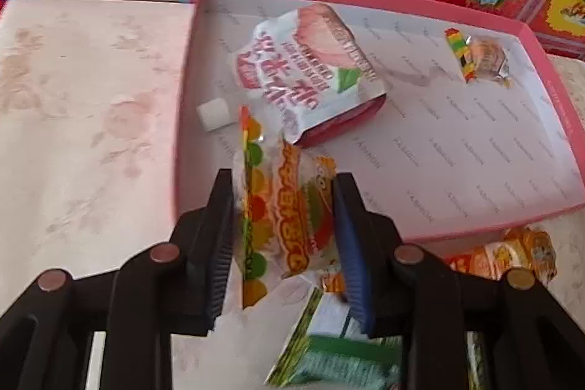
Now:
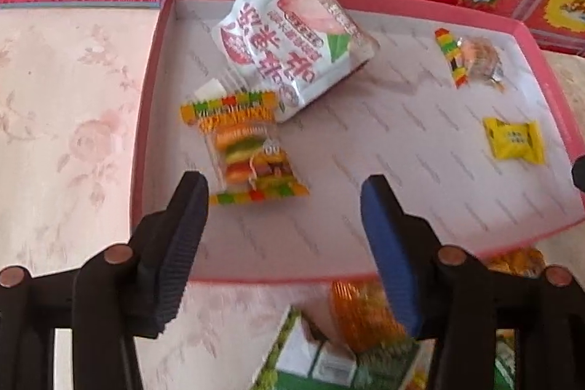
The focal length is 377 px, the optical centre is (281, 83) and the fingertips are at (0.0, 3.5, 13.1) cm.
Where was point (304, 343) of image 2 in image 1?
[336, 305]
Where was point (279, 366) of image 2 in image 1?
[311, 331]
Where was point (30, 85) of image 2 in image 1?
[63, 67]
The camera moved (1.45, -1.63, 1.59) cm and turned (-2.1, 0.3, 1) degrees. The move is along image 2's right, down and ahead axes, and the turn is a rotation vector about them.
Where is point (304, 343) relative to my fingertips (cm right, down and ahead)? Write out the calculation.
In image 1: (336, 305)
Lens distortion: too large to triangulate
Depth by eye ≈ 12.3 cm
Right of the camera ≈ 0.9 cm
Down from the camera ≈ 10.3 cm
From the fingertips = (right, down, depth) - fingertips = (0.9, 10.3, 12.3) - (0.0, 3.5, 13.1) = (0.9, 6.8, -0.8) cm
Between the fingers? no
